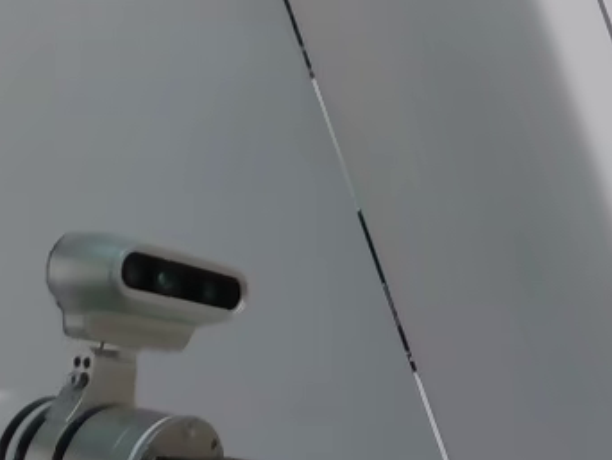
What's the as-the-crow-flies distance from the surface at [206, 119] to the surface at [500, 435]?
The 3D distance between the surface at [206, 119] and the surface at [500, 435] comes to 15.7 inches.

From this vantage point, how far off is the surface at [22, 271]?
The range from the camera to the surface at [22, 271] is 38.0 inches.

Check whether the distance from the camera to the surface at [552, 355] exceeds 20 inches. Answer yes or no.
Yes.

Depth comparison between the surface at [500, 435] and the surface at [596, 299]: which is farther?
Between the surface at [500, 435] and the surface at [596, 299], the greater distance from the camera belongs to the surface at [500, 435].

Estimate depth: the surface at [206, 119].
The surface at [206, 119] appears at a camera distance of 40.7 inches.

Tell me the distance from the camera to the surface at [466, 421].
Along the camera's viewing axis, the surface at [466, 421] is 40.3 inches out.

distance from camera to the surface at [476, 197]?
From the viewpoint of this photo, the surface at [476, 197] is 35.5 inches away.

